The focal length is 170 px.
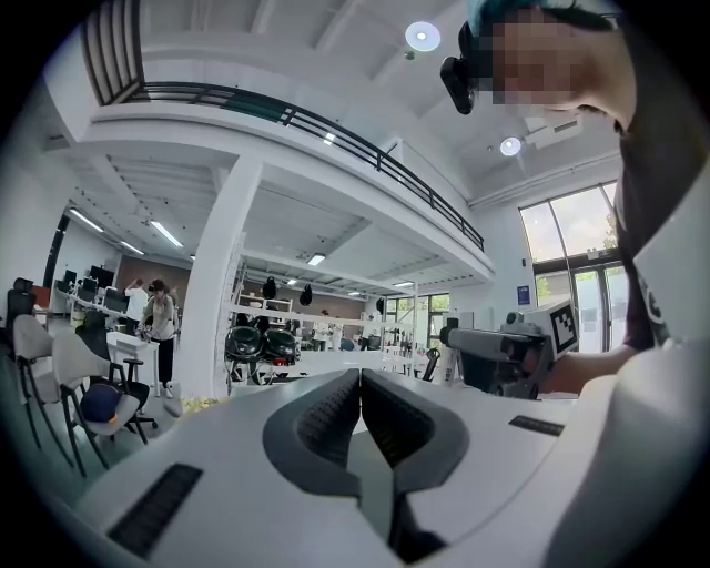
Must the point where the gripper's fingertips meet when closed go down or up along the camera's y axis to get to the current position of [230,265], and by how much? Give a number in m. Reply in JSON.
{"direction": "up", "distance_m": 0.193}

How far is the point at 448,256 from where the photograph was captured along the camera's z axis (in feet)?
8.616

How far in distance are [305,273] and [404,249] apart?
2.050m

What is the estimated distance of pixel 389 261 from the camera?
3.763m

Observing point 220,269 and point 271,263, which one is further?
point 271,263

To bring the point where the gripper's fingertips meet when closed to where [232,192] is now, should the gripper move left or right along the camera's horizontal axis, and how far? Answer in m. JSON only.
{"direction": "left", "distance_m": 0.927}

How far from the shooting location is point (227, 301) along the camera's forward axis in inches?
40.53

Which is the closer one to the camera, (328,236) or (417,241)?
(417,241)

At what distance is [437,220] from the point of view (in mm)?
2188

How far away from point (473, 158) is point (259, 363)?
5.696 m

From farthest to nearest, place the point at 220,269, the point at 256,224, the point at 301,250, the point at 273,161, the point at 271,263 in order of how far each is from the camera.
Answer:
the point at 301,250 > the point at 256,224 > the point at 271,263 > the point at 273,161 > the point at 220,269

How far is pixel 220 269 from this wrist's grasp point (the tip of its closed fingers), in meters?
1.234

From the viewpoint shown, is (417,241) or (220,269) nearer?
(220,269)

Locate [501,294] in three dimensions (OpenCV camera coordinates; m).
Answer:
(3.568, 0.241, 3.366)

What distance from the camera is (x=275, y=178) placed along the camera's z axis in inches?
51.87

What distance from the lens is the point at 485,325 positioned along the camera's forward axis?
352.6 cm

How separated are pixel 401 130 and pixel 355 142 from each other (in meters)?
1.453

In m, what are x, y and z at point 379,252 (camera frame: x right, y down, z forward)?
(0.478, -0.657, 3.346)

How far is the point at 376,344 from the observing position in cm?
504.1

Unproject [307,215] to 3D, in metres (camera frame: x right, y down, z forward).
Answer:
(-0.700, -0.999, 2.278)

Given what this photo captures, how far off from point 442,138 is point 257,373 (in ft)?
16.902

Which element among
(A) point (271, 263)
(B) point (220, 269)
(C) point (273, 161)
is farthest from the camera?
(A) point (271, 263)

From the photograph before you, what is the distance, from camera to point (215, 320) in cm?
92.7

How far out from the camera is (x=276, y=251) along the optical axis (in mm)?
3272

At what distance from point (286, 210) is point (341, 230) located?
890mm

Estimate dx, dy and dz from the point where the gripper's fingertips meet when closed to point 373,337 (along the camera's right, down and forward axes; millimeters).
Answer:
(528, 1628, 5046)

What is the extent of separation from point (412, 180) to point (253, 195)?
2573 millimetres
